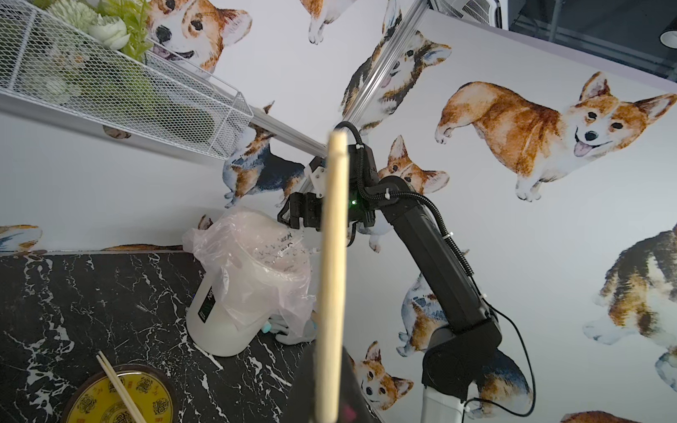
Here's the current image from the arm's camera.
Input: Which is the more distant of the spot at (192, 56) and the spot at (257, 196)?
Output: spot at (257, 196)
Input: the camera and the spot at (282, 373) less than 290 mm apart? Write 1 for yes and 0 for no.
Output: 0
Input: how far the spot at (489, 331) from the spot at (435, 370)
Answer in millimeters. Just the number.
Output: 91
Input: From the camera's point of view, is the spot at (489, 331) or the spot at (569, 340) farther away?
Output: spot at (569, 340)
